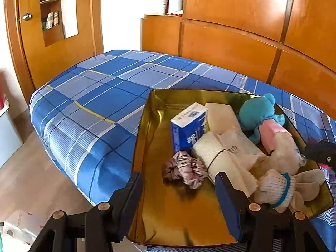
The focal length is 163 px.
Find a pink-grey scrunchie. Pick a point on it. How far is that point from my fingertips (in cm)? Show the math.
Where the fingertips would meet: at (178, 174), depth ≈ 13.1 cm
Pink-grey scrunchie: at (184, 169), depth ≈ 19.4 cm
Forward = object depth − fingertip depth = 19.4 − 13.1 = 6.3 cm
Right of the fingertips ≈ 0.7 cm
Down from the fingertips ≈ 1.1 cm
Distance = √(forward² + right² + down²) = √(6.3² + 0.7² + 1.1²) = 6.4 cm
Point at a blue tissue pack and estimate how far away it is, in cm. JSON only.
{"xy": [189, 127], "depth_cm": 20.4}
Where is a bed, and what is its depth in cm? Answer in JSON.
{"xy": [96, 95], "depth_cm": 37.5}
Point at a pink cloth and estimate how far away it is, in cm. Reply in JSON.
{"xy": [272, 132], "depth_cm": 25.0}
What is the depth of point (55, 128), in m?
0.285
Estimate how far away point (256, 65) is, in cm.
50.9
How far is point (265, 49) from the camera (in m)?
0.454
